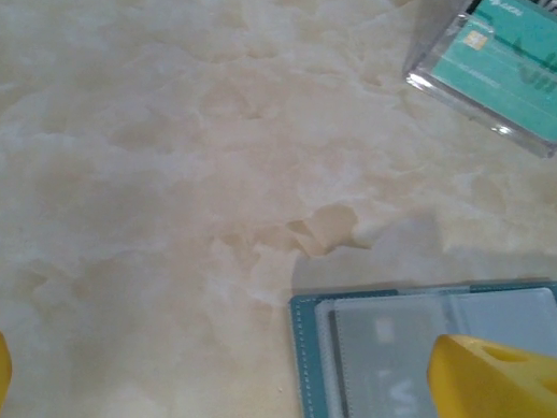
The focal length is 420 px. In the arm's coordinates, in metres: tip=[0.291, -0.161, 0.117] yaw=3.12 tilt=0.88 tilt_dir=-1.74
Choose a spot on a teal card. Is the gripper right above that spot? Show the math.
Teal card: at (505, 59)
Where the gripper would land: (173, 369)
Offset right in the image ≈ 0.185 m
Offset up in the image ≈ 0.174 m
Image right, in the arm's axes = (cos(yaw), sin(yaw)) = (cos(3.12), sin(3.12)) = (-1.000, 0.022)
Image up, in the arm's axes = (-sin(yaw), cos(yaw)) = (-0.022, -1.000)
Move = offset right × image right + offset up × image up = 0.185 × (-1.000, 0.022) + 0.174 × (-0.022, -1.000) = (-0.189, -0.170) m
New position = tip + move = (0.291, -0.161) + (-0.189, -0.170) = (0.102, -0.331) m
Length of the move = √((-0.189)² + (-0.170)²) = 0.254 m
Lined up (within 0.02 m)? 0.254 ≥ 0.02, so no
